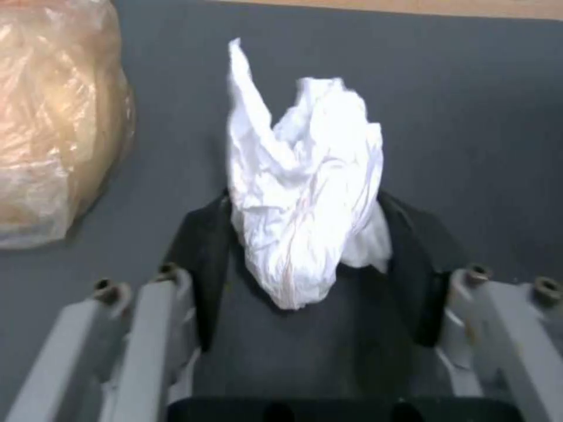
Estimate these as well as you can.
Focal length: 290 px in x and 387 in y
**Give me the depth of the point at (41, 65). Report lengths in cm.**
approx. 11.0 centimeters

**Please tell me the depth of the crumpled white tissue at pixel (305, 193) as seen from the camera. Report lengths in cm.**
approx. 11.4 centimeters

**depth from camera for the point at (72, 203)
Report lengths in cm.**
approx. 11.8 centimeters

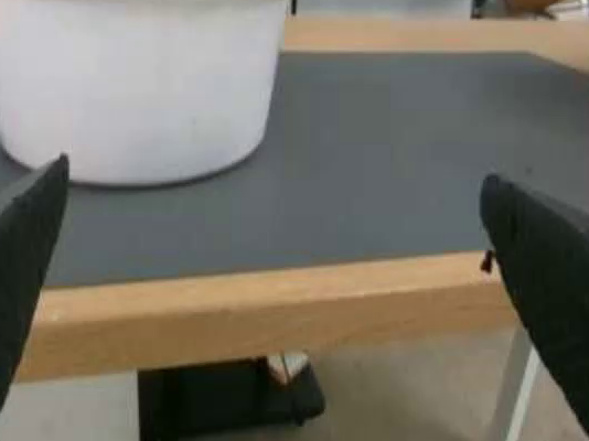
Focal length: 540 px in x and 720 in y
**Give me the depth of the bowl at pixel (127, 63). Report lengths in cm.**
approx. 28.7 centimeters

**Please tell me the depth of the point at (383, 411) as seen from the camera. Report lengths in cm.**
approx. 143.4 centimeters

**depth from camera for the point at (429, 351)
Report lengths in cm.**
approx. 164.8 centimeters

